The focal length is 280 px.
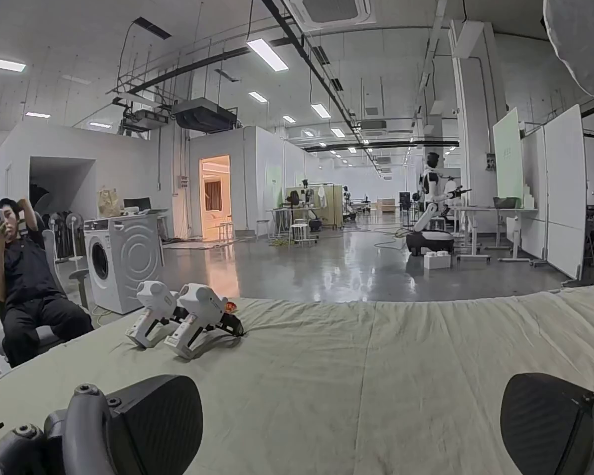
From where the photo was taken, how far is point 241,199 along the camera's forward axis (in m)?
7.279

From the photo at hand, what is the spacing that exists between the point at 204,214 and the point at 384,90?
5955 millimetres

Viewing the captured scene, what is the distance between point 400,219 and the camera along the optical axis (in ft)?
21.404

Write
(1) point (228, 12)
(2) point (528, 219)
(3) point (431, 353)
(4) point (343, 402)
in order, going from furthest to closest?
(1) point (228, 12), (2) point (528, 219), (3) point (431, 353), (4) point (343, 402)

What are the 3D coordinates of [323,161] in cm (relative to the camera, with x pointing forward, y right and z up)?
(764.0, 69.1, 210.9)

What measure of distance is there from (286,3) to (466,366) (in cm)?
371.2

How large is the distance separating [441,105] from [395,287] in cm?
563.5

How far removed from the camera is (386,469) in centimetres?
28.9

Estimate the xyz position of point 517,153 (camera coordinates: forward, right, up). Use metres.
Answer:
(2.829, 2.866, 1.160)

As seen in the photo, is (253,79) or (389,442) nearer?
(389,442)

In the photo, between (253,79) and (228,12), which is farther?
(253,79)

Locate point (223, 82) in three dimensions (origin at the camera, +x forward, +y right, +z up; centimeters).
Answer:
(664.4, -207.4, 403.3)

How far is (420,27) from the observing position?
182.53 inches

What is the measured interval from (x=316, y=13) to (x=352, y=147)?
4.613 m

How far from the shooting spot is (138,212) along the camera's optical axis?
2457 mm

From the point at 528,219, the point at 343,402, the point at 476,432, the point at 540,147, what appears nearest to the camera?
the point at 476,432

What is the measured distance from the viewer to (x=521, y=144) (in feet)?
9.859

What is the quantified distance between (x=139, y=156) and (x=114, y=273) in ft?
19.632

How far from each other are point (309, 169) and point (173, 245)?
13.490ft

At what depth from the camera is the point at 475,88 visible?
457.8 centimetres

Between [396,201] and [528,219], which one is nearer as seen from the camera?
[528,219]

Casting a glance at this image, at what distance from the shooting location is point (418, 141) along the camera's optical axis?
258.90 inches

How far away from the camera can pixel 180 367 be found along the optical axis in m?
0.617
